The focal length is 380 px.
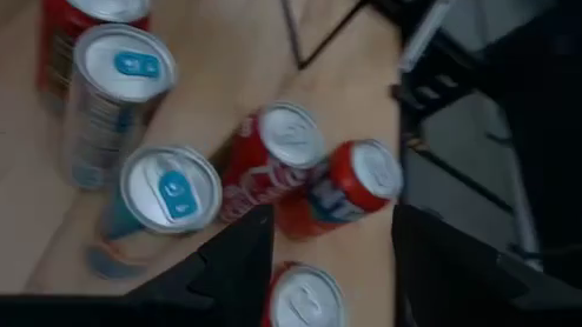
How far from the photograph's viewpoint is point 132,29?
222 mm

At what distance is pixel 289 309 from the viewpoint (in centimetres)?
22.0

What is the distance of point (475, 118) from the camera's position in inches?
105.29

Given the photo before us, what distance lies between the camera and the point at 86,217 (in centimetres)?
29.4

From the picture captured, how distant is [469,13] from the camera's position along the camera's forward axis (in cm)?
354.8

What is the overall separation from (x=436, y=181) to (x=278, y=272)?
2.016 metres

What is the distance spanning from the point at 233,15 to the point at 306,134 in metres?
0.264

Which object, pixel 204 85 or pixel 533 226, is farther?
pixel 533 226

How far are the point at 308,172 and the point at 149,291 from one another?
0.727 ft

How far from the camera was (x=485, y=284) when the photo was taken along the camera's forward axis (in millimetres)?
62

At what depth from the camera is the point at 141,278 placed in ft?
0.981

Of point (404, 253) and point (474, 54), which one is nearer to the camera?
point (404, 253)

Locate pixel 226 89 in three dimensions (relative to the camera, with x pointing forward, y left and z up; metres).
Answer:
(0.420, 0.070, 0.081)

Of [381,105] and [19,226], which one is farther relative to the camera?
[381,105]

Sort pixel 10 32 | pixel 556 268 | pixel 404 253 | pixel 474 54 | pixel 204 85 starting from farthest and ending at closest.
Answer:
pixel 556 268 → pixel 474 54 → pixel 204 85 → pixel 10 32 → pixel 404 253

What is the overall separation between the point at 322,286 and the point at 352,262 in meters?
0.189

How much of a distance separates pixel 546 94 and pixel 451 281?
2.983 m

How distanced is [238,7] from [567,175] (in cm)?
236.0

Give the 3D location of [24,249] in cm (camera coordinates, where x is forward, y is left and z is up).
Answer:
(26.6, 18.3, -6.0)

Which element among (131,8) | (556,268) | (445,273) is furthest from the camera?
(556,268)

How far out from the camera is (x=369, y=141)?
321 millimetres

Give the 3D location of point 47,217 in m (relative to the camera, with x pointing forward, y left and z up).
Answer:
(0.281, 0.177, -0.039)

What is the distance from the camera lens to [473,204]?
7.155 ft
